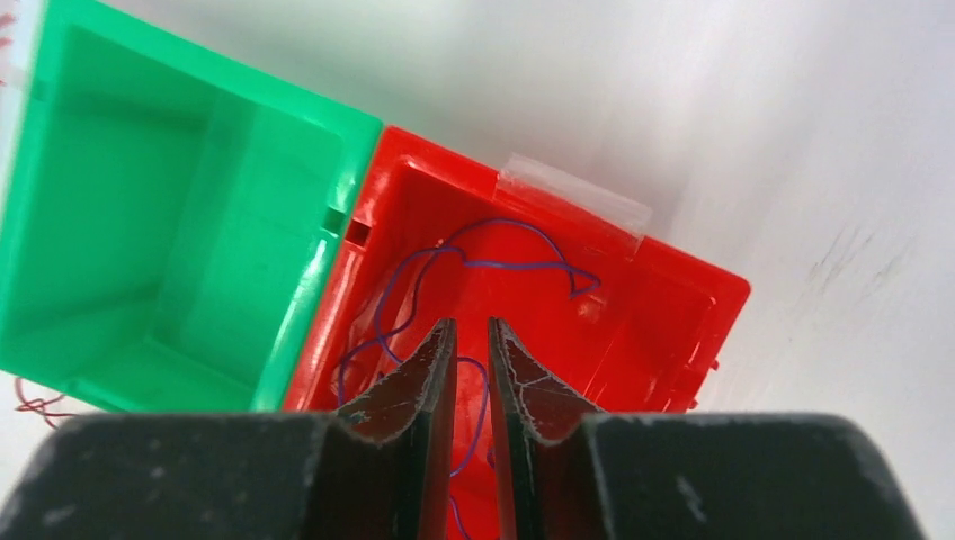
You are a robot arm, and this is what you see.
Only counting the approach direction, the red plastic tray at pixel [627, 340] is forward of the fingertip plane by 3 cm.
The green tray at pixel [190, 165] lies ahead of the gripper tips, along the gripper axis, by 10 cm.
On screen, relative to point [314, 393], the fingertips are higher.
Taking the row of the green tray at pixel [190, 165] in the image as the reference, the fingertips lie below it.
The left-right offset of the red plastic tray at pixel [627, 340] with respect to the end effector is 7 cm to the right.
